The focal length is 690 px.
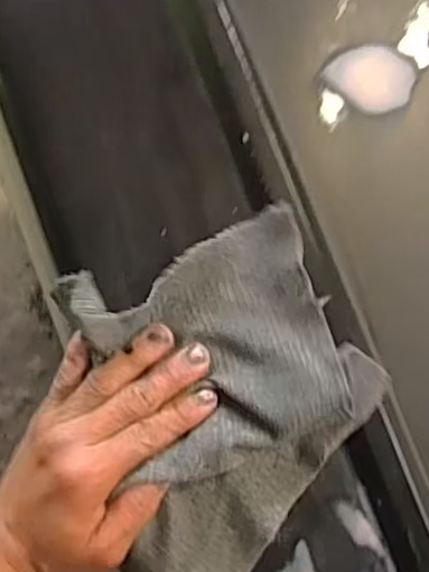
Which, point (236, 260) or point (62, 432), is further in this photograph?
point (236, 260)

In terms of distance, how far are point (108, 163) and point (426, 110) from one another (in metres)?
0.187

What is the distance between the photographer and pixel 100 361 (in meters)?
0.377

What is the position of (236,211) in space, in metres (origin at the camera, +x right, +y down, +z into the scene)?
(0.013, -0.042, 0.398)

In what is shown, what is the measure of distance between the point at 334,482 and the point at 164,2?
297 mm

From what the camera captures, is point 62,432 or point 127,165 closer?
point 62,432

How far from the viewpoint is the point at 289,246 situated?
1.265 feet

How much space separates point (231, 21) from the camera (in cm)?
41.0

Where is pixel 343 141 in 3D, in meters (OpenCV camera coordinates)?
(0.074, -0.083, 0.408)

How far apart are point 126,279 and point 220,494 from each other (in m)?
0.131

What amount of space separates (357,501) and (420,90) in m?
0.239

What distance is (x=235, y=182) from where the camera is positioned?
0.404 metres

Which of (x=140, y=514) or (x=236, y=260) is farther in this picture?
(x=236, y=260)

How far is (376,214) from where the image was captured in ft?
1.328

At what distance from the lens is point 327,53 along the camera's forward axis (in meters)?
0.418

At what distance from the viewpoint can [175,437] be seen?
1.198 feet

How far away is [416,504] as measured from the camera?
370 millimetres

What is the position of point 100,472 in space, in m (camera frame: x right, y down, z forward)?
(-0.059, 0.096, 0.347)

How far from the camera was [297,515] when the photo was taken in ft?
1.232

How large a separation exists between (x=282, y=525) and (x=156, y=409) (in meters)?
0.095
